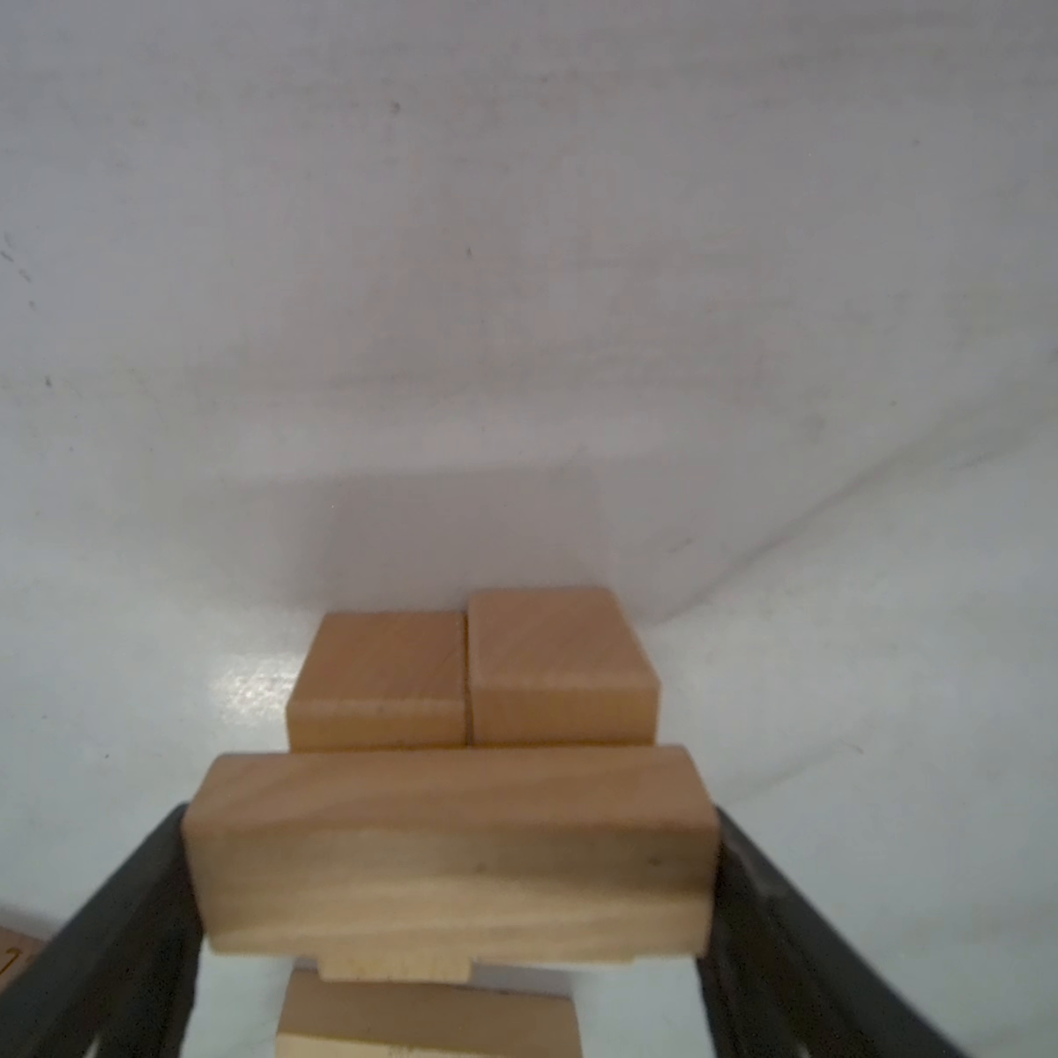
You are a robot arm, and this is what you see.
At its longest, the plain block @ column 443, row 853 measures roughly 7.3 centimetres.
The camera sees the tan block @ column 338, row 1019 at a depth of 14.6 centimetres.
